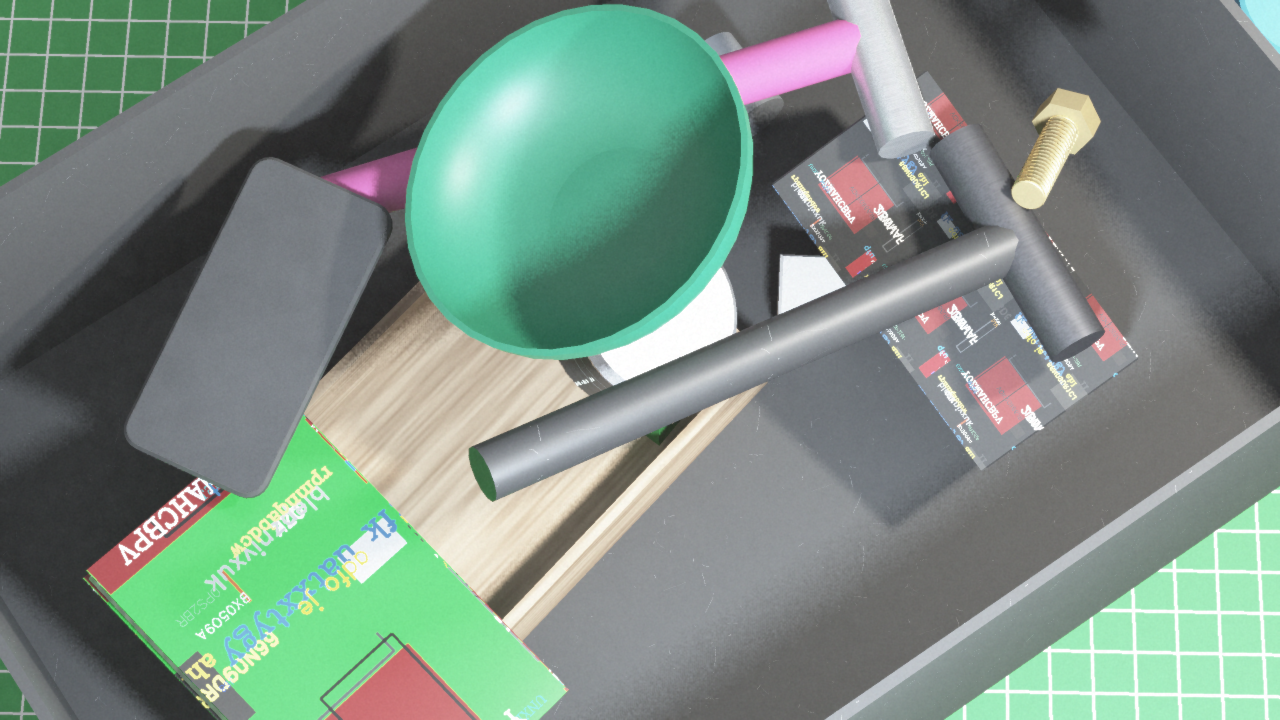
The segment joining the hammer at pixel [821, 327] and pixel [184, 481] has a length of 0.3 m.
The range from the camera to pixel [1189, 538] is 1.3 m.
The distance of the phone at pixel [258, 327] from the bolt at pixel [1054, 143] is about 0.4 m.
From pixel [928, 471] to pixel [671, 205] it is 0.2 m.
Looking through the camera, the hammer at pixel [821, 327] is about 1.2 m away.
